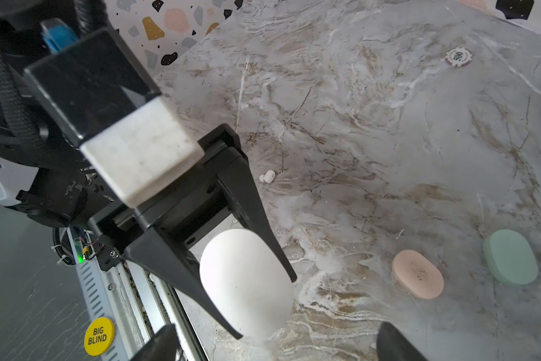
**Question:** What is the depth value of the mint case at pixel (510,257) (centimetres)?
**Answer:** 28.9 centimetres

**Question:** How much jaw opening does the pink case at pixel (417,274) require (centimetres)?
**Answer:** 4.2 centimetres

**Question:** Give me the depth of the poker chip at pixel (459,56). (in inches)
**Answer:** 17.0 inches

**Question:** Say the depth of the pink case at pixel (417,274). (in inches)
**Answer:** 11.9 inches

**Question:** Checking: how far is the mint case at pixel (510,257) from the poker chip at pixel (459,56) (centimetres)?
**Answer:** 32.6 centimetres

